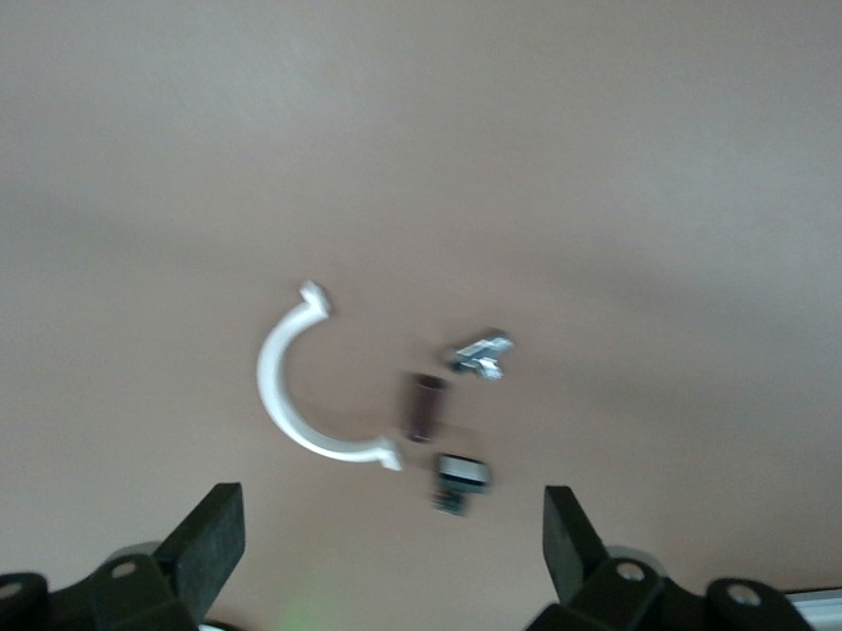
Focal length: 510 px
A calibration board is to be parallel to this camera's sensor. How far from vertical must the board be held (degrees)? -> 73
